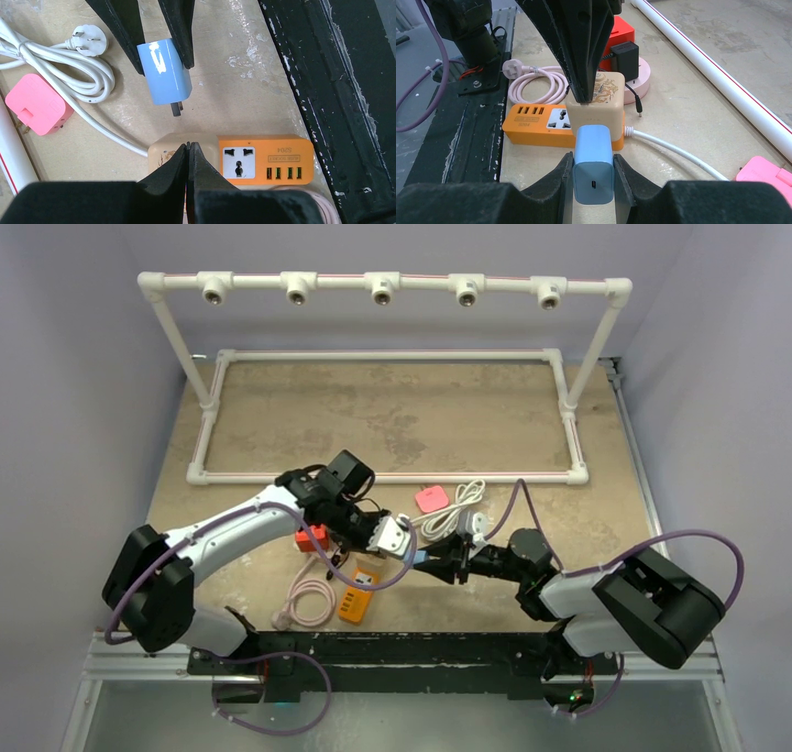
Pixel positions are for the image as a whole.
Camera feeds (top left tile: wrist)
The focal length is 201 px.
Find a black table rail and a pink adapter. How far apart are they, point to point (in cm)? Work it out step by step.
Black table rail: pixel (326, 93), depth ≈ 23.0 cm
Pink adapter: pixel (37, 110), depth ≈ 23.3 cm
Gap across the image ≈ 33.8 cm
Depth gap = 23.3 - 23.0 = 0.3 cm
Distance = sqrt(gap across the image^2 + depth gap^2) = sqrt(33.8^2 + 0.3^2) = 33.8 cm
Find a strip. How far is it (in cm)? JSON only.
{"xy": [267, 161], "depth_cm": 21.0}
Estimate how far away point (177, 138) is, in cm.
17.4
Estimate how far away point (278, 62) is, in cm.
23.4
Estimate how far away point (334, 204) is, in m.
0.242
